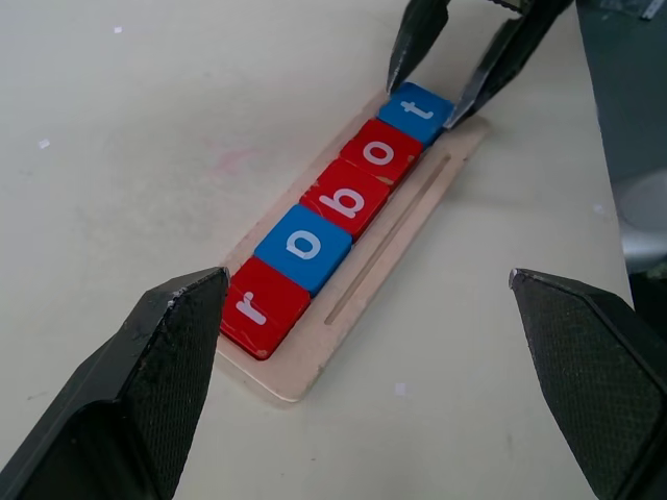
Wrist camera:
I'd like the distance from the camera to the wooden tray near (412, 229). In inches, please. 7.0 inches
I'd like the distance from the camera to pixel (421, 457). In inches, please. 5.5 inches
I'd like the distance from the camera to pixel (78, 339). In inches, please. 6.0 inches
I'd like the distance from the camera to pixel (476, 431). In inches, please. 5.6 inches
